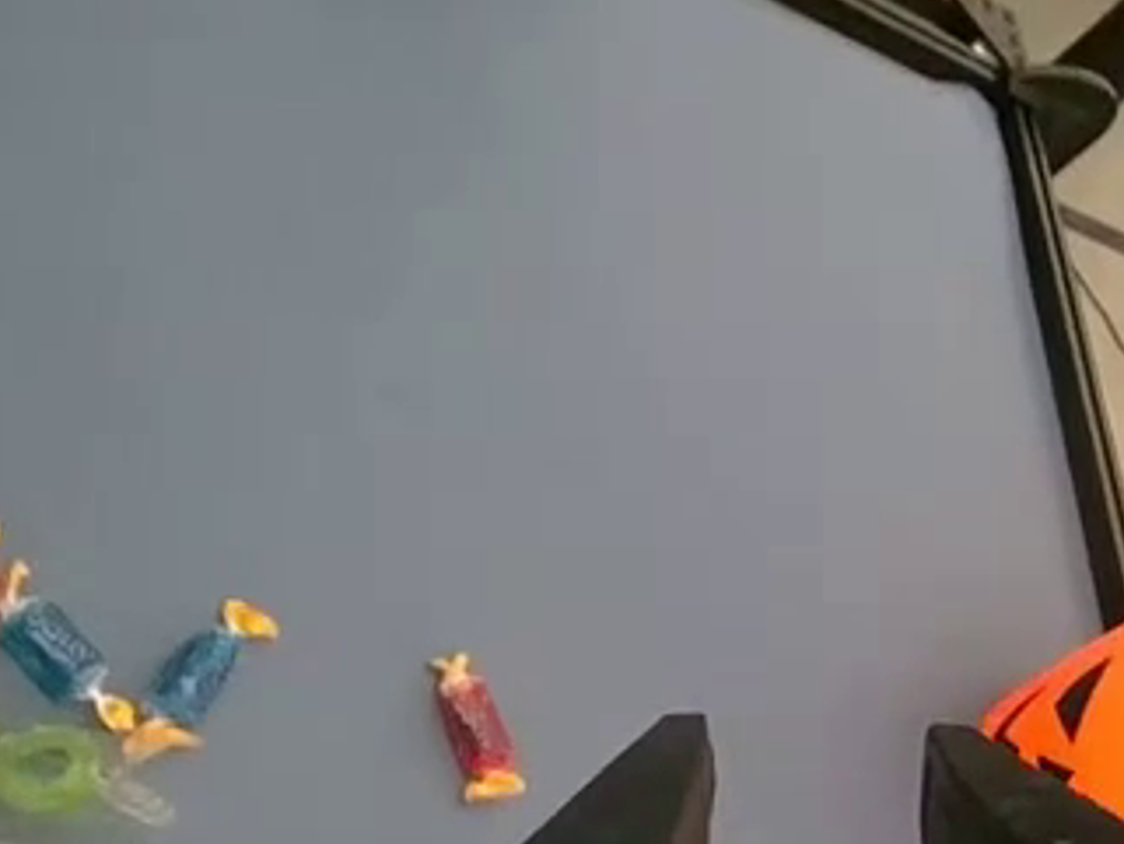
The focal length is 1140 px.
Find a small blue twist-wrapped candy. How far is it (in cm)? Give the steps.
Location: (194, 677)
Opposite edges: (138, 762), (251, 606)
Size in the image = √((251 - 138)² + (762 - 606)²) = 193 px
Physical size ≈ 5.6 cm
Distance = focal length × physical size / size in the image = 1140 × 5.6 / 193 = 33.1 cm
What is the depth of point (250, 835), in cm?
33.4
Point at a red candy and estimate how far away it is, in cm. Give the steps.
Location: (481, 740)
Opposite edges: (456, 657), (495, 796)
Size in the image = √((495 - 456)² + (796 - 657)²) = 144 px
Physical size ≈ 4.9 cm
Distance = focal length × physical size / size in the image = 1140 × 4.9 / 144 = 38.8 cm
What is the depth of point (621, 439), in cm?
46.7
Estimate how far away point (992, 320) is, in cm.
64.9
